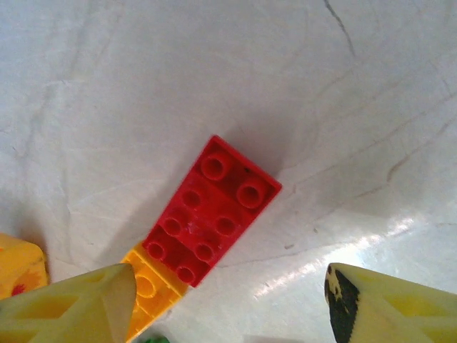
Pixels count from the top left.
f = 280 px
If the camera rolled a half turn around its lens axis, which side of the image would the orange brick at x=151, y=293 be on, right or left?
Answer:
Right
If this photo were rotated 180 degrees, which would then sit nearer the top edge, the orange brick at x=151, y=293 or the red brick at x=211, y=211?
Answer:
The orange brick
